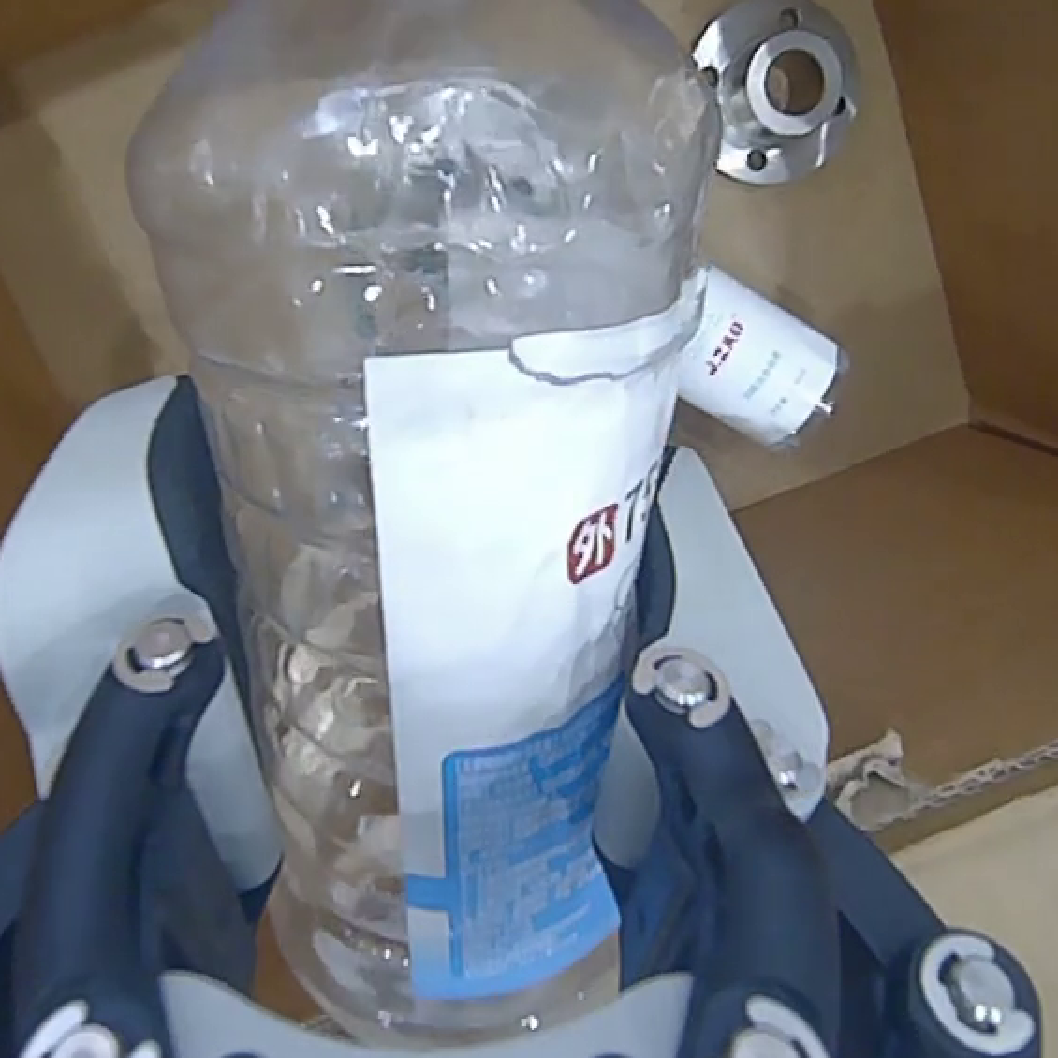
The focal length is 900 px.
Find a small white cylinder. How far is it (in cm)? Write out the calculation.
Position in the image: (764, 375)
Edge pixels: (720, 420), (786, 309)
Span in pixels = sqrt((786 - 720)**2 + (420 - 309)**2) = 129 px
Actual span ~ 3.7 cm
Distance = focal length * actual span / span in pixels = 900 * 3.7 / 129 = 25.8 cm
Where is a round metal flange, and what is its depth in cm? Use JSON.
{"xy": [770, 90], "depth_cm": 27.0}
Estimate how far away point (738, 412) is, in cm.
27.0
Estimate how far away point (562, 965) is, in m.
0.126
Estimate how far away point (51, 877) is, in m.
0.073
